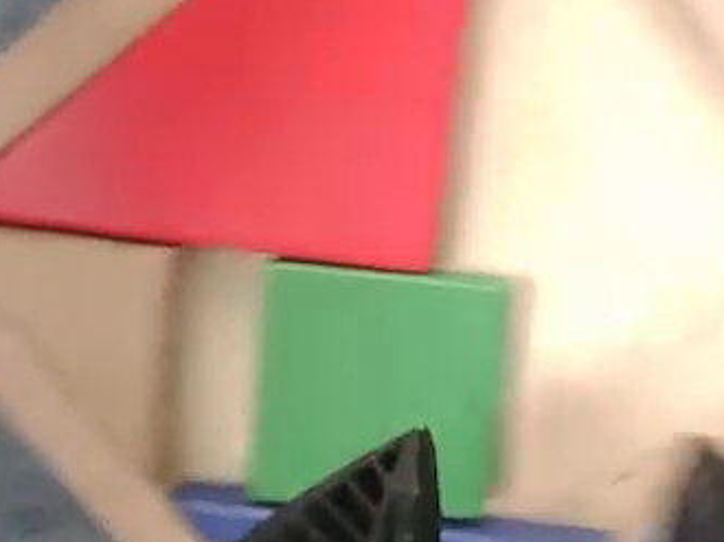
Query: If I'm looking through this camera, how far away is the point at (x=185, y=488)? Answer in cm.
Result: 15.7
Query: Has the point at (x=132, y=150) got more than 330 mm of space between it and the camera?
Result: Nope
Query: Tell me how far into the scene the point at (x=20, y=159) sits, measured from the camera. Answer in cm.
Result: 14.6
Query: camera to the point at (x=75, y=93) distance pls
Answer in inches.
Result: 5.7
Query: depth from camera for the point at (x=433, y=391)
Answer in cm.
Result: 14.7
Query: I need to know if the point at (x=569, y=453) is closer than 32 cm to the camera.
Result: Yep
